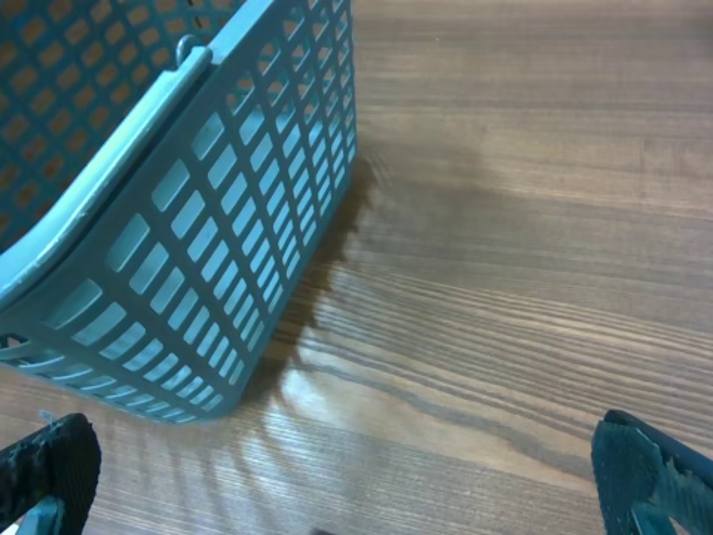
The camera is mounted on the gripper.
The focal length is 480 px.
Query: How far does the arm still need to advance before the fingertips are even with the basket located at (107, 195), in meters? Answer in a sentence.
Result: Along the tool axis, the basket located at (107, 195) sits beyond the tool tip by 0.102 meters.
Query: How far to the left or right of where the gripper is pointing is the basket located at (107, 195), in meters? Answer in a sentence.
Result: The sideways correction needed to align the end effector with the basket located at (107, 195) is 0.090 meters left.
